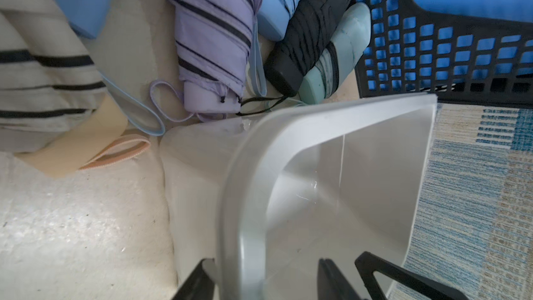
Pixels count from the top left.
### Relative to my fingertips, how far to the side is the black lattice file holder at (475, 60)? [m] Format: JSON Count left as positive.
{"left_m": -0.28}

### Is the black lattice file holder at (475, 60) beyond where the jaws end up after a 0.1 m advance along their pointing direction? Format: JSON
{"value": true}

